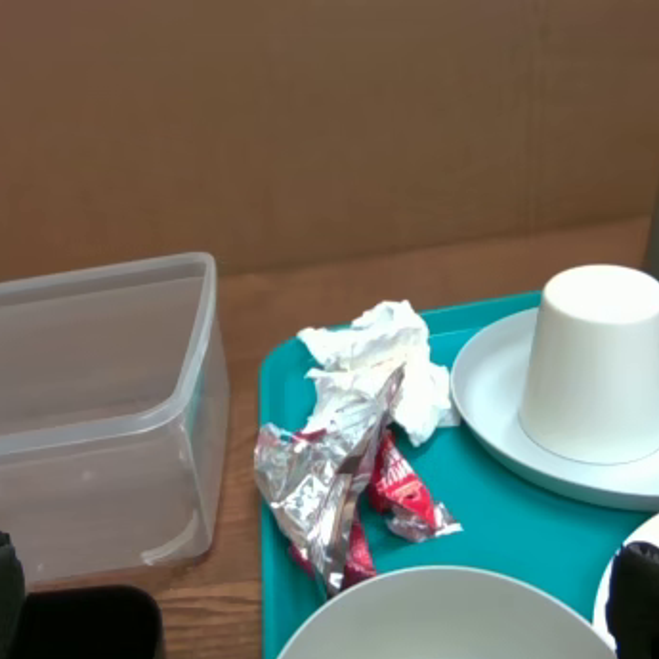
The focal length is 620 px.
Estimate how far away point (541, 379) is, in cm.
32.3
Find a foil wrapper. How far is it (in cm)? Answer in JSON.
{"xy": [312, 465], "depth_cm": 29.3}
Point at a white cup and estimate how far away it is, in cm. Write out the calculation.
Location: (593, 411)
Endpoints: (594, 266), (594, 463)
Size in the image = 463 − 266 = 197 px
Physical size ≈ 10.2 cm
Depth = focal length × physical size / size in the image = 620 × 10.2 / 197 = 32.1 cm
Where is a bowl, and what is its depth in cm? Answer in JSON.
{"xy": [453, 619], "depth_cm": 22.8}
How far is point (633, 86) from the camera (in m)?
0.545
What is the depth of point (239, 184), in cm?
58.9
